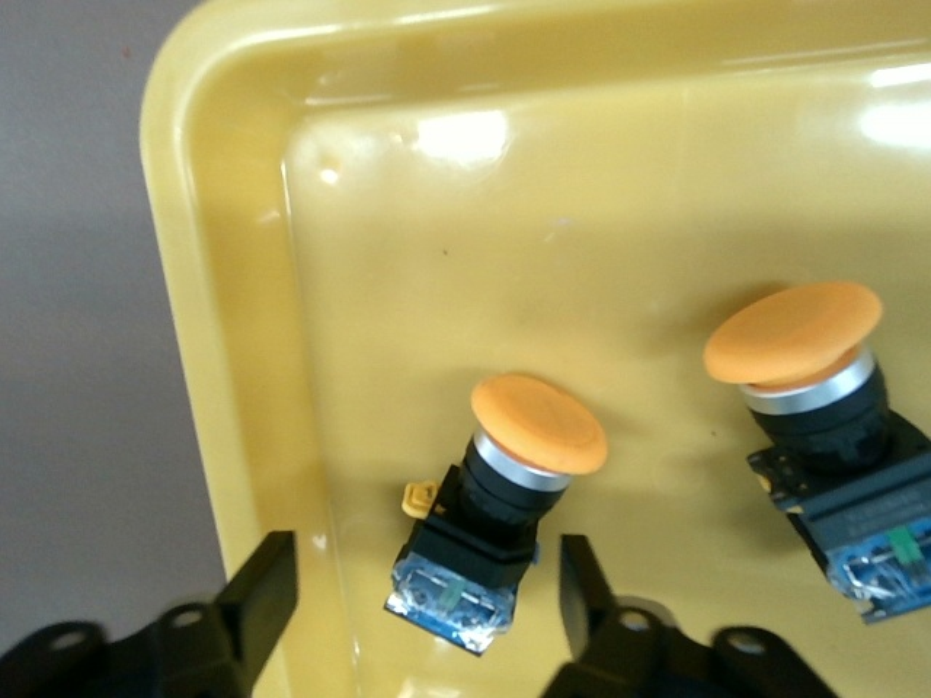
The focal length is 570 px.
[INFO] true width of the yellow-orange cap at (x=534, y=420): 3.9 cm.
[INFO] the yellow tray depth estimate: 16.1 cm.
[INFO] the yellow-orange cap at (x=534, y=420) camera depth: 14.6 cm.
